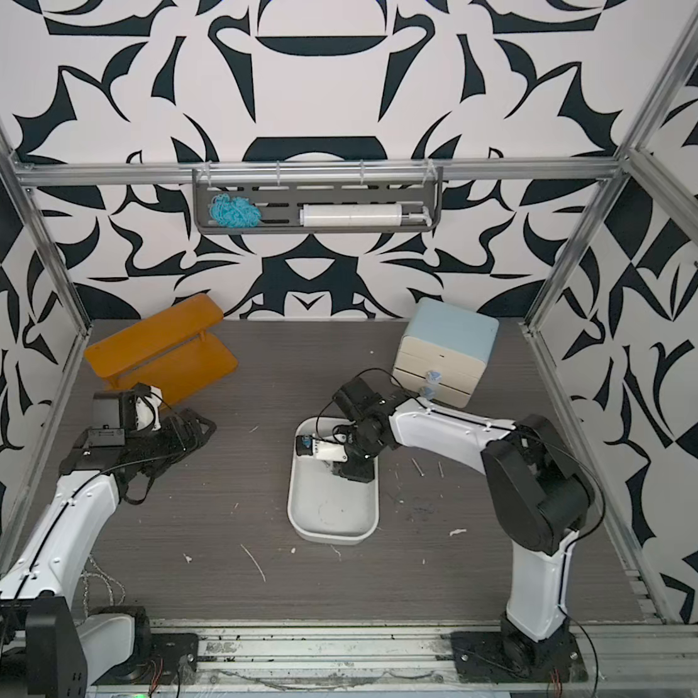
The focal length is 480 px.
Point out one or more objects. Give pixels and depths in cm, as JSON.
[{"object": "teal scrunchie", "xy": [236, 212], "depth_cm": 91.9}, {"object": "white roll", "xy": [312, 215], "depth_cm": 91.6}, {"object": "blue white drawer box", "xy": [443, 353], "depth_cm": 96.8}]
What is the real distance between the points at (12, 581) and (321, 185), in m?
0.830
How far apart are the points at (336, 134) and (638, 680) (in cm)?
103.5
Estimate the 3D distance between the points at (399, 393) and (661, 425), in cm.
52.0
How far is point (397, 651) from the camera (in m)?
0.762
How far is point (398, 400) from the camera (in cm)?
71.1
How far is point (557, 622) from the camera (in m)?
0.639
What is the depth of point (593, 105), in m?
0.869
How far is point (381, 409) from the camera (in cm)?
71.6
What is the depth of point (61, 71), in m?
0.815
